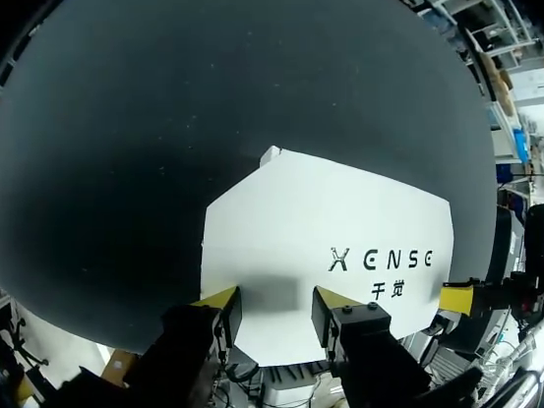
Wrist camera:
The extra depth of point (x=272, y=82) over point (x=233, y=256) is 4.9 centimetres.
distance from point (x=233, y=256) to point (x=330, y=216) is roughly 6.3 centimetres
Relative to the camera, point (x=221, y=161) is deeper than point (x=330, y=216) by 2.5 centimetres.
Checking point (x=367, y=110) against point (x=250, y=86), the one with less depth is point (x=250, y=86).
